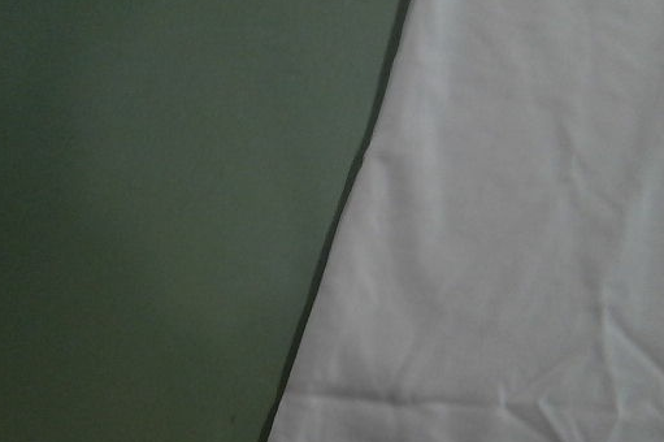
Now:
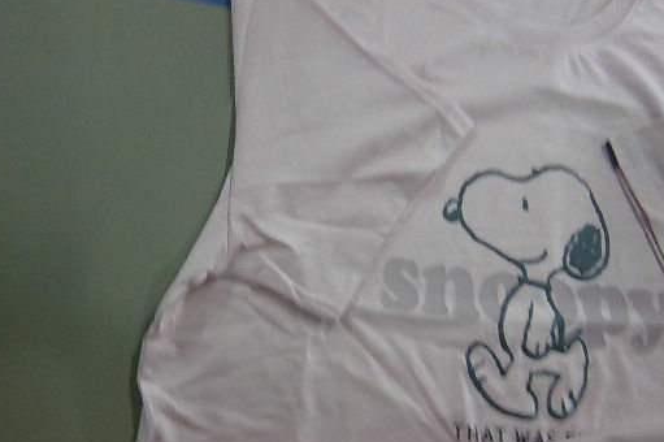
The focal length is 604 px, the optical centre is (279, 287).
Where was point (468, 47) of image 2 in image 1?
out of view
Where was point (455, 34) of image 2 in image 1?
out of view
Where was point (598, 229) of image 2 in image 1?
out of view
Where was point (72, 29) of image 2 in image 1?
out of view
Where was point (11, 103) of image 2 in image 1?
out of view
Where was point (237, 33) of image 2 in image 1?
out of view
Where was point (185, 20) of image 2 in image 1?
out of view
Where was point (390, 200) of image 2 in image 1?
out of view
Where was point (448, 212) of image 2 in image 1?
out of view
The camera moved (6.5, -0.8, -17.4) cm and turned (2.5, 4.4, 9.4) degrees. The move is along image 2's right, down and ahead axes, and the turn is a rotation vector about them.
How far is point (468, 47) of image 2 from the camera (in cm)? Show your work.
In image 1: out of view, so can't triangulate
Estimated depth ≈ 42.2 cm
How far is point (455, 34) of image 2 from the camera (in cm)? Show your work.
In image 1: out of view, so can't triangulate
Estimated depth ≈ 42.2 cm
